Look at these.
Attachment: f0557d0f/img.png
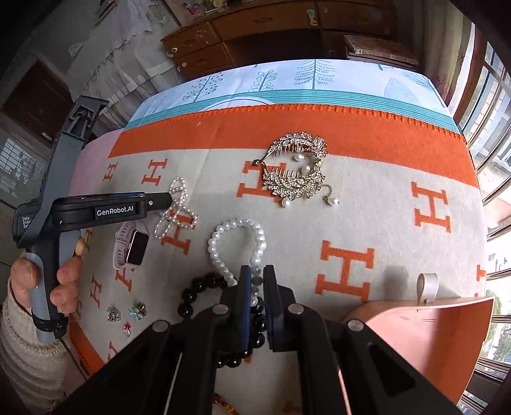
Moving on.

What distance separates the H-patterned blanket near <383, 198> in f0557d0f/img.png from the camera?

About 148 mm.

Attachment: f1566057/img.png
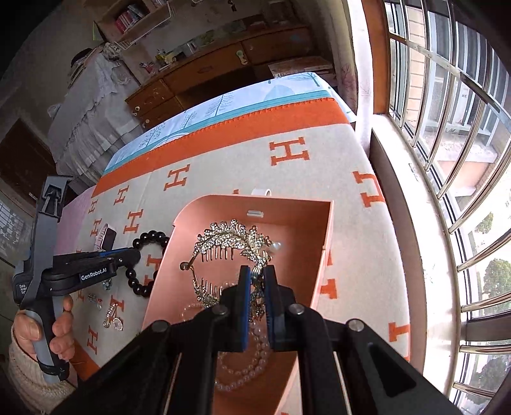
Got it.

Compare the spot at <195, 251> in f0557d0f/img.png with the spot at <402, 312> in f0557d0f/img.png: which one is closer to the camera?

The spot at <402, 312> in f0557d0f/img.png sits closer.

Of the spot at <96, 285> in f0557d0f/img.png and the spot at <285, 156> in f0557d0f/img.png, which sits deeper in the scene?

The spot at <96, 285> in f0557d0f/img.png is further.

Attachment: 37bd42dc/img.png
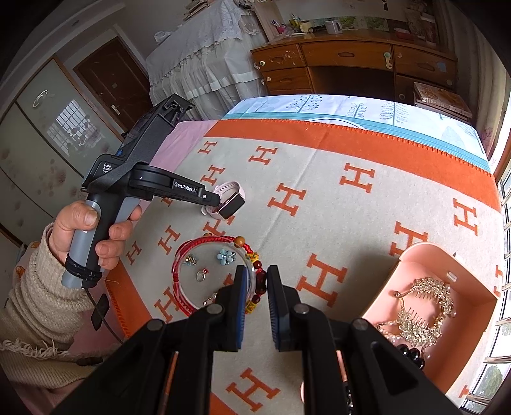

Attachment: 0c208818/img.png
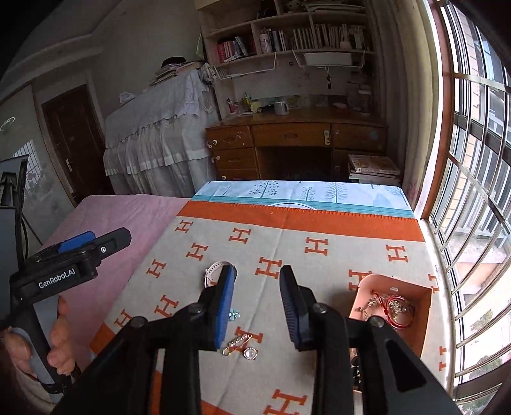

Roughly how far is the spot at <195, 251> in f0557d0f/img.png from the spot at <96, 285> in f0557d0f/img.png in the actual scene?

The distance is about 226 mm.

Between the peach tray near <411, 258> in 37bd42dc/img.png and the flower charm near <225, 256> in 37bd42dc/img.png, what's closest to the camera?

The peach tray is the nearer one.

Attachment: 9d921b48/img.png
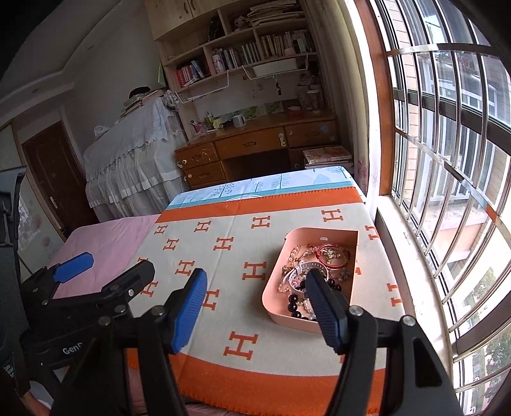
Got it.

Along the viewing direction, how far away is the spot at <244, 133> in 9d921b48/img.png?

Looks like 1199 mm.

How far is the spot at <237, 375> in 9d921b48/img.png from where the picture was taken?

It's roughly 217 mm from the lens.

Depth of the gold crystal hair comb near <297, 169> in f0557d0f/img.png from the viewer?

Estimated at 184 mm.

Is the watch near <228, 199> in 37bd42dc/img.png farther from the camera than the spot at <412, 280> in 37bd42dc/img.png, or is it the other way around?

The watch near <228, 199> in 37bd42dc/img.png sits farther back.

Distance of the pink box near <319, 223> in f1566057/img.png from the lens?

146 mm or so.

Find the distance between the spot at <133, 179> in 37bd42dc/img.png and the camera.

Estimated at 142 mm.

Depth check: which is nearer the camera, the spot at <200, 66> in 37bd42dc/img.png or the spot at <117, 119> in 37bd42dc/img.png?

That would be the spot at <200, 66> in 37bd42dc/img.png.

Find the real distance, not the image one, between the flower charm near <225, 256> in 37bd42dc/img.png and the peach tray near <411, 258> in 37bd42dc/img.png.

~215 mm

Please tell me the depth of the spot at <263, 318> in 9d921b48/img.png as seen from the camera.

Somewhere near 289 mm.

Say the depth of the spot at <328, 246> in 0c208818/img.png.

375 mm.

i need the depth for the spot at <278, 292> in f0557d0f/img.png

It's about 90 mm away.

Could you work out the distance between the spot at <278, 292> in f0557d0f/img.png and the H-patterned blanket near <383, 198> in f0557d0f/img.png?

About 131 mm, straight-line.

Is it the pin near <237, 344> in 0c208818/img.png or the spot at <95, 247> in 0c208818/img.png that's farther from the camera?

It would be the pin near <237, 344> in 0c208818/img.png.

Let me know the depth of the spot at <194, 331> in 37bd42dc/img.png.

Roughly 62 mm.

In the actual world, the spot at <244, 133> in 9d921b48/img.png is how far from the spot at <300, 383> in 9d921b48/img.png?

Roughly 1290 mm.

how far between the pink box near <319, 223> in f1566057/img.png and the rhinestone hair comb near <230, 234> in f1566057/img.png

approx 68 mm

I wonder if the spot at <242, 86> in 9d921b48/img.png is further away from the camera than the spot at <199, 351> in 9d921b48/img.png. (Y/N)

Y.

